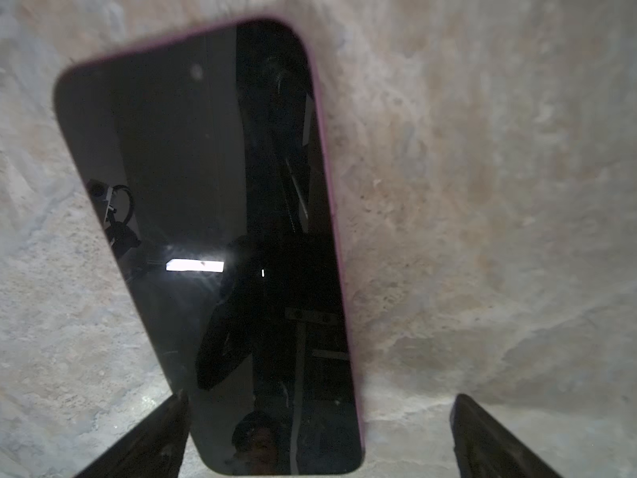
The spot at pixel <180, 223> is less than 30 mm from camera, true?
[1] No [2] Yes
1
The spot at pixel <384, 303> is how far from the spot at pixel <180, 223>?
[1] 34 mm [2] 70 mm
2
50 mm — is the spot at pixel <384, 303> closer than that to the camera?
[1] Yes [2] No
2
Which of the spot at pixel <436, 349> and the spot at pixel <76, 426> is the camera farther from?
[1] the spot at pixel <76, 426> [2] the spot at pixel <436, 349>
1
From the camera's point of view, how much farther is the spot at pixel <92, 439> than the spot at pixel <9, 100>?
[1] 104 mm [2] 64 mm [3] 170 mm [4] 39 mm
4
From the camera, how far is the spot at pixel <311, 59>?
[1] 749 mm [2] 159 mm [3] 73 mm [4] 345 mm
3
